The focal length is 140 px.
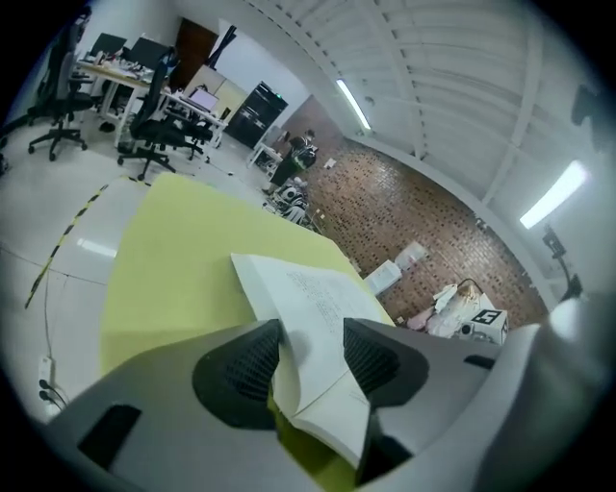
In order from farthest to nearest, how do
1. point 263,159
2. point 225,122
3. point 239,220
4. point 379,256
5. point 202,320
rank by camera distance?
point 263,159 > point 379,256 > point 225,122 > point 239,220 > point 202,320

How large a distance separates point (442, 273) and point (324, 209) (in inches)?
109.48

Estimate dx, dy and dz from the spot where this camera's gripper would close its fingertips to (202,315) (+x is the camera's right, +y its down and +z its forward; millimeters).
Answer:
(-117, 14, 8)

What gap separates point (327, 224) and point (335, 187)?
99.4cm

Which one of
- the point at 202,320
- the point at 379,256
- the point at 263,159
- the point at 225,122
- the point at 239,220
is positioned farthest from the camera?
the point at 263,159

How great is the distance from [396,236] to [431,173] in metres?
1.464

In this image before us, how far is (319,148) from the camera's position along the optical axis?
4260 mm

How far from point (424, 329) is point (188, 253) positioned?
2441 mm

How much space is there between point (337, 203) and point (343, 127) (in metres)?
2.292

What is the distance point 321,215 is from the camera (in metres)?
3.547

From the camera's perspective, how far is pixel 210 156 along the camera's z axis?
224.9 centimetres

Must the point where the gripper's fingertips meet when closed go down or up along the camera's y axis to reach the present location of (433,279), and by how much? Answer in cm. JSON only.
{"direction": "down", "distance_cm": 43.3}

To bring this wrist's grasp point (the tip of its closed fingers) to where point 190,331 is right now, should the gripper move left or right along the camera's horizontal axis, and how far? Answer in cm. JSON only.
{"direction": "left", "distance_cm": 11.9}

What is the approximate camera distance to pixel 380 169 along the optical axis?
2829mm

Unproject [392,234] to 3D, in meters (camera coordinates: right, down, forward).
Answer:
(1.446, -0.241, 2.443)

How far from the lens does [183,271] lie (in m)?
0.132

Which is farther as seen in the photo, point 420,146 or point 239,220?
point 420,146

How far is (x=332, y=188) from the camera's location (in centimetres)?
354.3

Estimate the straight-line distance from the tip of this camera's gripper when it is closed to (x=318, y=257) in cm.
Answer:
30.9

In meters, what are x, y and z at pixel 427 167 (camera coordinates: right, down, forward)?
(2.251, -1.576, 2.185)

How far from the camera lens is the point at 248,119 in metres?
5.502

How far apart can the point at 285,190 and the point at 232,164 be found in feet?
4.641

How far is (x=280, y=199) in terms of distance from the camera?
3.390m

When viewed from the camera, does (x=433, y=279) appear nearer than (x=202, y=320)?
No

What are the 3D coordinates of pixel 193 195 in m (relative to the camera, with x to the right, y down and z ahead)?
(-0.221, -0.099, 0.220)

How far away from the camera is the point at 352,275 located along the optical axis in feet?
1.664
